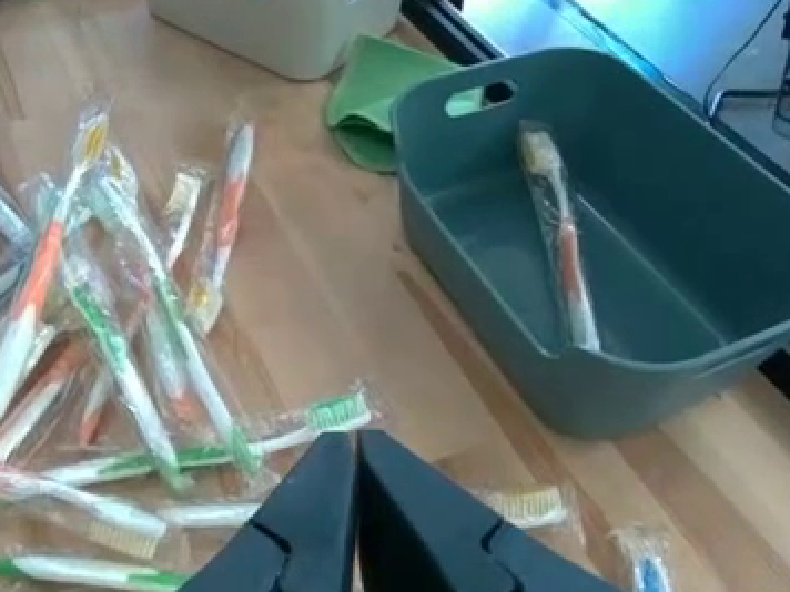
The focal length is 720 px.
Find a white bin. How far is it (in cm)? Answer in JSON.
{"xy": [291, 29], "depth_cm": 48.3}
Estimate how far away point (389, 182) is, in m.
0.449
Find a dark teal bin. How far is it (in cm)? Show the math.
Position in the image: (720, 264)
Opposite edges: (466, 319), (711, 129)
Size in pixels = sqrt((711 - 466)**2 + (319 - 129)**2) = 310 px
Physical size ~ 15.4 cm
Distance from the camera = focal length * physical size / size in pixels = 720 * 15.4 / 310 = 35.8 cm
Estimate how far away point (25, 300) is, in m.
0.343
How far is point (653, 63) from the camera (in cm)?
202.1
